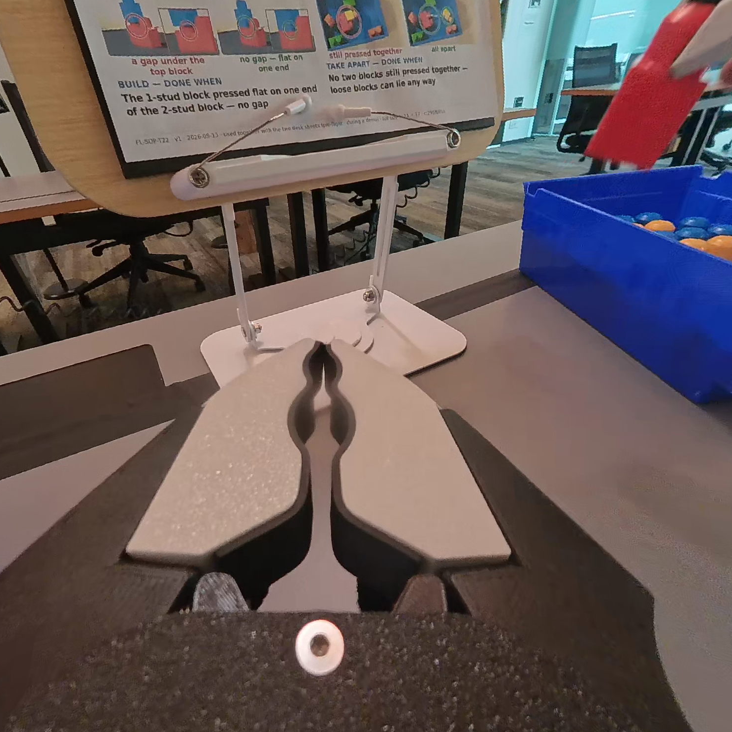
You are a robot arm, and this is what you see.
Looking through the camera, the surface at (x=603, y=348) is about 38.1cm away.
Looking through the camera, the surface at (x=149, y=265) is about 204.2cm away.
Looking through the camera, the surface at (x=429, y=467) is about 8.1cm away.
